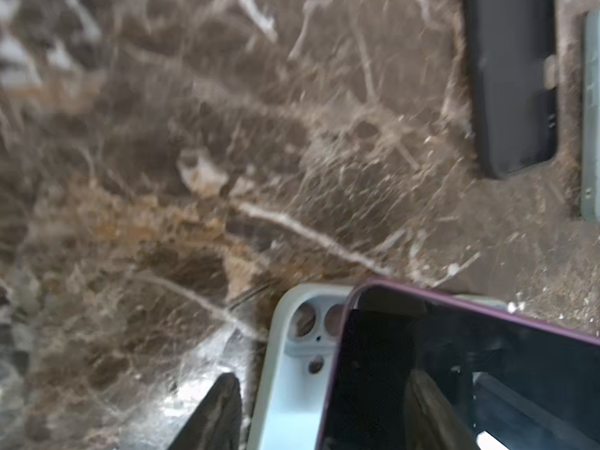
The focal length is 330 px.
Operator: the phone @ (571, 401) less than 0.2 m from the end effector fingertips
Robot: yes
